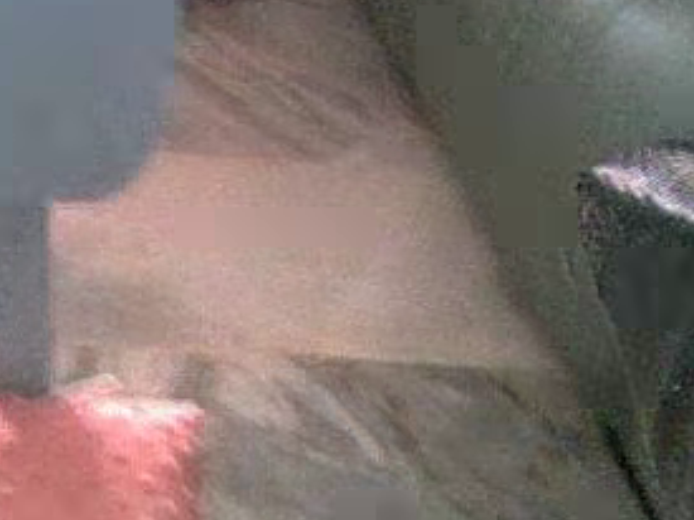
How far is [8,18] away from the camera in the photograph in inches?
16.70

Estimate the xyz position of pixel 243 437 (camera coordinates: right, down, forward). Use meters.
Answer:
(-0.093, 0.155, 0.929)

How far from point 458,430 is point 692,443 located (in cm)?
89.4

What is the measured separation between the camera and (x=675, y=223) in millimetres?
92

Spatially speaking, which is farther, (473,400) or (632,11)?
(473,400)

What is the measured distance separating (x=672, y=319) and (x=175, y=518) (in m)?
0.43

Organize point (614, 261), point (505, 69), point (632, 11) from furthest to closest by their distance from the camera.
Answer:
1. point (505, 69)
2. point (632, 11)
3. point (614, 261)

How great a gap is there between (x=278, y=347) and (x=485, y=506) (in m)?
0.23

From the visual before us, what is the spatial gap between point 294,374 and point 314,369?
0.02 m

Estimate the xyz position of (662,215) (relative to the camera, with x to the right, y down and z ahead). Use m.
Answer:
(0.027, -0.004, 0.094)

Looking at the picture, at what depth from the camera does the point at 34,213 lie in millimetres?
486

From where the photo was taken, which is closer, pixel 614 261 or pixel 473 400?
pixel 614 261

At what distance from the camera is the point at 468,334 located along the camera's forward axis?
3.445 feet

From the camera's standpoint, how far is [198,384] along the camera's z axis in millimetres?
954

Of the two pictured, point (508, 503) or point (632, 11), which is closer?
point (632, 11)

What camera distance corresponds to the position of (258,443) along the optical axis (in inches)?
36.55

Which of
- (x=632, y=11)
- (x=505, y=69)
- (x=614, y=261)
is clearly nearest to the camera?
(x=614, y=261)

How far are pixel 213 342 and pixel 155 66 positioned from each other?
1.850 ft

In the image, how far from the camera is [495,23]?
2.988 ft

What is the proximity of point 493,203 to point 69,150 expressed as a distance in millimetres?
595

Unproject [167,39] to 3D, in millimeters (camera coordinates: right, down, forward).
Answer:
(-79, -98, 445)

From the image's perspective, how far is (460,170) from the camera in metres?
1.06

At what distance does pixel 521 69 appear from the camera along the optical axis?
0.88 meters
